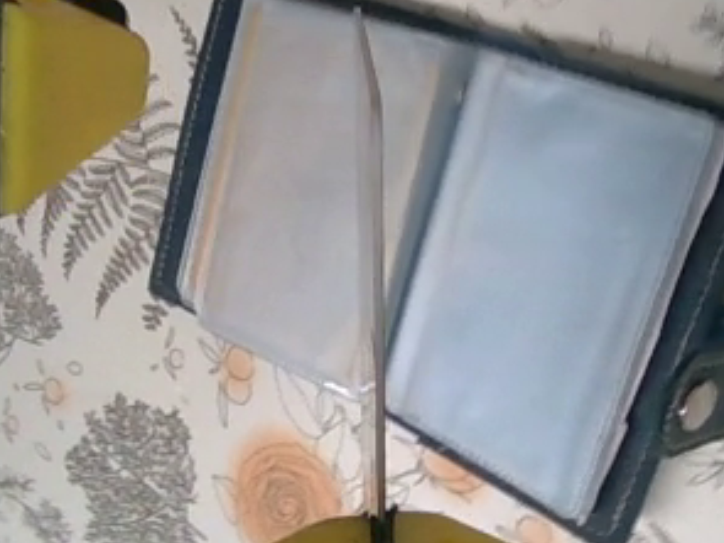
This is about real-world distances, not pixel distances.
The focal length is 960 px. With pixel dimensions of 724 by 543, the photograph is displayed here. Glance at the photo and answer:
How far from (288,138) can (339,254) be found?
3.4 cm

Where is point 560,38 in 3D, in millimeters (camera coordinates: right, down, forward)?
(48, -56, 228)

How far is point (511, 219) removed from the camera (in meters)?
0.227

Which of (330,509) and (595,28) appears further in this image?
(330,509)

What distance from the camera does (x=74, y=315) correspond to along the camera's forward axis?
0.322 metres

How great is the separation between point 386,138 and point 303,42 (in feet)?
0.117

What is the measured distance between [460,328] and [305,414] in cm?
6.4

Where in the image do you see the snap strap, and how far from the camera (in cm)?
(710, 391), 20.3 cm

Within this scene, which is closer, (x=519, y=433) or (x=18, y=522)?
(x=519, y=433)

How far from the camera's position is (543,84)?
0.220 metres

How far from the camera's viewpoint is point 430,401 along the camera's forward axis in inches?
9.60

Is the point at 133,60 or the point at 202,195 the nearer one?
the point at 133,60

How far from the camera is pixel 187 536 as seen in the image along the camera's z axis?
12.04 inches

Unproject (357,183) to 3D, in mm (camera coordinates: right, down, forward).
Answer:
(-1, -23, 248)

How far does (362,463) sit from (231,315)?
0.179 feet

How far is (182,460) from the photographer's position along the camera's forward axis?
0.303 meters

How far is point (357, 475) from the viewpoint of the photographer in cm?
27.1

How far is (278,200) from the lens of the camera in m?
0.261

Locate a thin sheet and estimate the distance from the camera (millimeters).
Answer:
(374, 249), 247 millimeters
